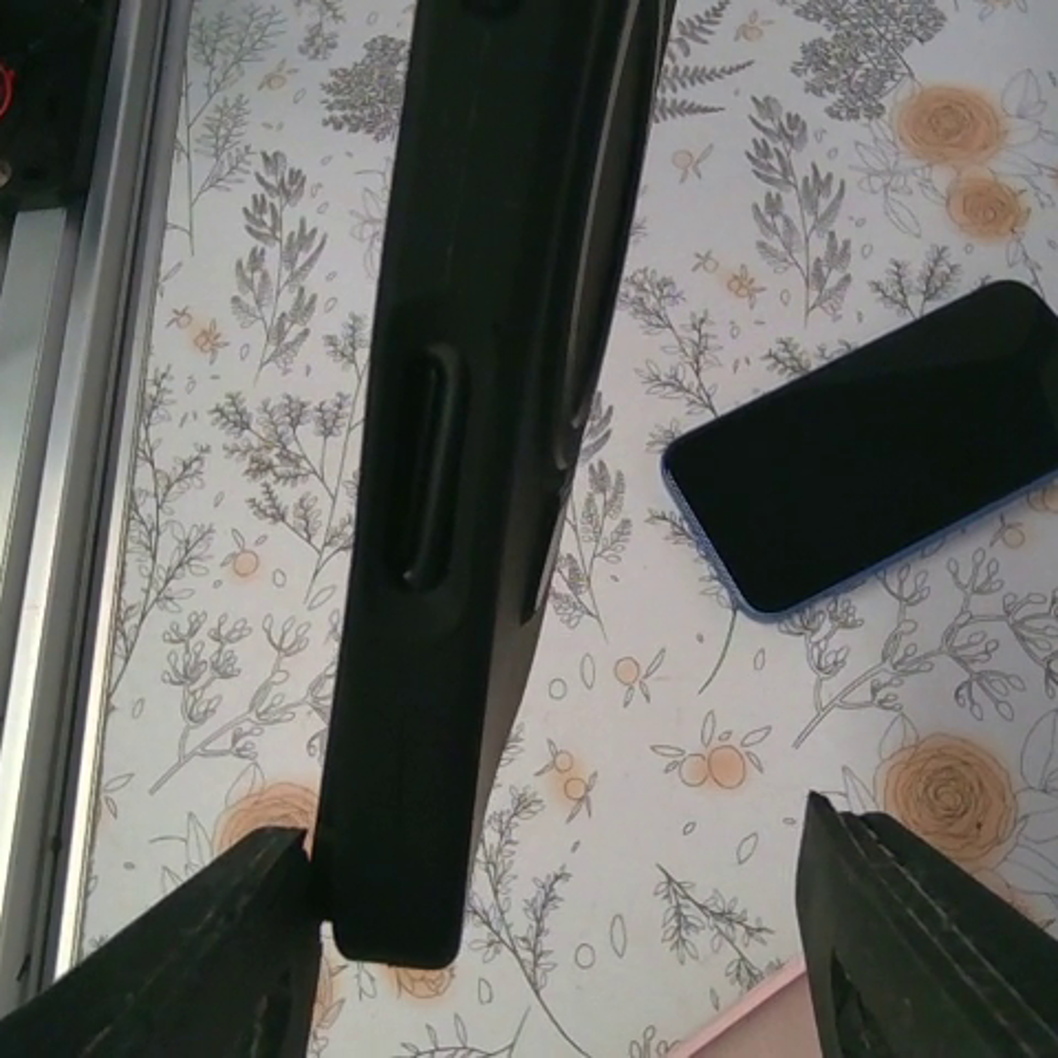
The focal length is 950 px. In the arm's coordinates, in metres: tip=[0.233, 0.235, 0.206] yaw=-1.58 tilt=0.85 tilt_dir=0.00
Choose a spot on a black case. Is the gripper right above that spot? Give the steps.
Black case: pixel (532, 71)
Spot straight below the gripper: (601, 918)
Gap right in the picture: about -0.001 m
Gap up in the picture: about 0.048 m
Picture right, in the arm's axes = (cos(yaw), sin(yaw)) = (cos(-1.58), sin(-1.58)) = (-0.009, -1.000)
Picture up, in the arm's axes = (-sin(yaw), cos(yaw)) = (1.000, -0.009)
Move = gap right * picture right + gap up * picture up = -0.001 * (-0.009, -1.000) + 0.048 * (1.000, -0.009) = (0.048, 0.001) m
Target = tip + move = (0.233, 0.235) + (0.048, 0.001) = (0.281, 0.236) m
Length of the move = sqrt(0.048^2 + 0.001^2) = 0.048 m
Lined up (within 0.02 m)? 0.048 >= 0.02, so no
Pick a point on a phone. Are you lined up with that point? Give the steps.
Phone: pixel (962, 408)
Spot straight below the gripper: (601, 918)
Gap right in the picture: about 0.124 m
Gap up in the picture: about 0.158 m
Picture right, in the arm's axes = (cos(yaw), sin(yaw)) = (cos(-1.58), sin(-1.58)) = (-0.009, -1.000)
Picture up, in the arm's axes = (-sin(yaw), cos(yaw)) = (1.000, -0.009)
Move = gap right * picture right + gap up * picture up = 0.124 * (-0.009, -1.000) + 0.158 * (1.000, -0.009) = (0.157, -0.125) m
Target = tip + move = (0.233, 0.235) + (0.157, -0.125) = (0.390, 0.110) m
Length of the move = sqrt(0.157^2 + (-0.125)^2) = 0.201 m
Lined up (within 0.02 m)? 0.201 >= 0.02, so no
